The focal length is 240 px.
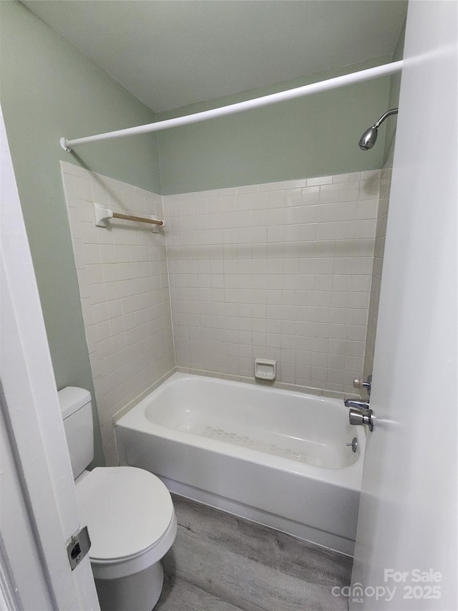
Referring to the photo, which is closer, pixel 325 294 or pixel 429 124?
pixel 429 124

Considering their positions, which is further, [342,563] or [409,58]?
[342,563]

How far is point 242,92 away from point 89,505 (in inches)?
95.5

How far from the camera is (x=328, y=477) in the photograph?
1.11 m

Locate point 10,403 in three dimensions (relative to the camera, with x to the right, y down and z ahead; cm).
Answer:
(-28, 12, 31)

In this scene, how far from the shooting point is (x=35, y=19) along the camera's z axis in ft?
3.42

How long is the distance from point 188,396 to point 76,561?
5.41ft

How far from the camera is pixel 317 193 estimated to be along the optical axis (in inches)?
60.9

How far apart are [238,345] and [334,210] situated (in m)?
1.17

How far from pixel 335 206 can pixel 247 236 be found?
603 mm

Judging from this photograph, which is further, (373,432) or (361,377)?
(361,377)

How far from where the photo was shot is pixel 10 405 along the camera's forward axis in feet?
1.01

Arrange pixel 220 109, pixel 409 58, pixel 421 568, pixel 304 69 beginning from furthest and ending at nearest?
1. pixel 304 69
2. pixel 220 109
3. pixel 409 58
4. pixel 421 568

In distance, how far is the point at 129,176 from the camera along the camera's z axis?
159cm

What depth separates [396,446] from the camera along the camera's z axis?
0.47m

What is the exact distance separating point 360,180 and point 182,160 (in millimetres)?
1243

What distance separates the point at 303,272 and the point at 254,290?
0.37m

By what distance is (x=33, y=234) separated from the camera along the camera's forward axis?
3.48 ft

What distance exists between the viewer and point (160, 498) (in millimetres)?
1035

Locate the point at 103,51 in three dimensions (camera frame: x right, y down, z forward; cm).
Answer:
(-65, -131, 124)

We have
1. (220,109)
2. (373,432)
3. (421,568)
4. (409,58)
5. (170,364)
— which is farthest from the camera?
(170,364)

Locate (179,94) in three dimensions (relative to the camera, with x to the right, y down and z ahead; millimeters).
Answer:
(-323, -1388, 1591)

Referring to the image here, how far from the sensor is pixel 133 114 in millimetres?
1582
